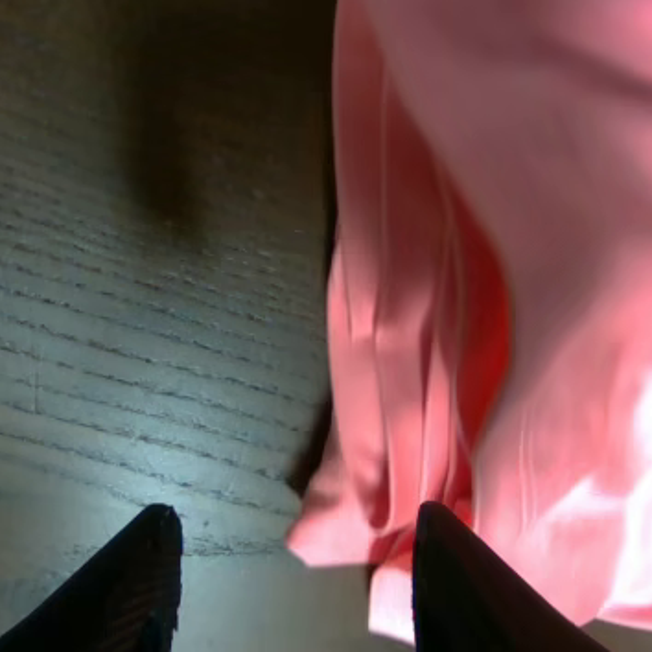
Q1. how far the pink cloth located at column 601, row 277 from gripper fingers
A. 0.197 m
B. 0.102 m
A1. B. 0.102 m

